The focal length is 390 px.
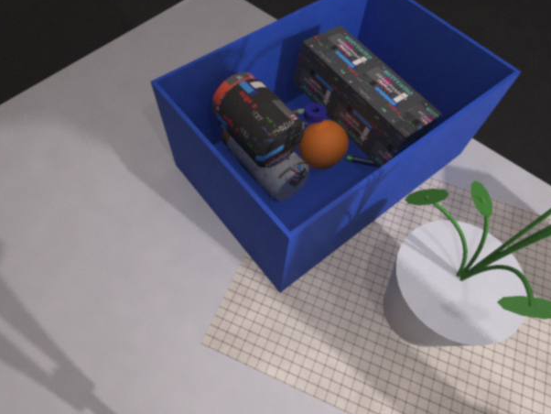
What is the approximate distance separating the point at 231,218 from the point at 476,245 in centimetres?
29.0

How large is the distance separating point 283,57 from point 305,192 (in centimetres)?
20.5

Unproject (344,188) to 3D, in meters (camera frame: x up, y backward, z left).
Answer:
(0.029, -0.605, -0.105)

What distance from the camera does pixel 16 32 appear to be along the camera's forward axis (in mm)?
1712

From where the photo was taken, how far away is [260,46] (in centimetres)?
54.2

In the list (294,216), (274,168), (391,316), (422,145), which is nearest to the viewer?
(422,145)

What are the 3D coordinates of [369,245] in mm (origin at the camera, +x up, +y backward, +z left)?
(-55, -562, -133)

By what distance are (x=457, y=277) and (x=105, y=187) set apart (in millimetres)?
490

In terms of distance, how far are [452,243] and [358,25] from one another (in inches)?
16.25

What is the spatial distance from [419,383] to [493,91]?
1.193 feet

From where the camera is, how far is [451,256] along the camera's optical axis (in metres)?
0.42

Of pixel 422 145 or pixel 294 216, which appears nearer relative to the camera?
pixel 422 145

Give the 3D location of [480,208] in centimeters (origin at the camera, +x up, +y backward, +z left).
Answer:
(-0.1, -35.8, -18.4)

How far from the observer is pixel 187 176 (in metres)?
0.59

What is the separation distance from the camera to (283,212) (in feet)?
1.90

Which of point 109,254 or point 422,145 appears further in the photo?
point 109,254

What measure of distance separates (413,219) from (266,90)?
0.28m

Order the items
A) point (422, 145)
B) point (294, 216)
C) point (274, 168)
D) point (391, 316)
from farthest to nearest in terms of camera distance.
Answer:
point (294, 216) > point (274, 168) > point (391, 316) > point (422, 145)

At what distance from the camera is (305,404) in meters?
0.46

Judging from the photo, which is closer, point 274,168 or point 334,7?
point 274,168

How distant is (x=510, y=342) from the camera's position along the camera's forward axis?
50.4 cm

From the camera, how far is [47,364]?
46.6 cm

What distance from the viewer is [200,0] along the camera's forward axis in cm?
82.5
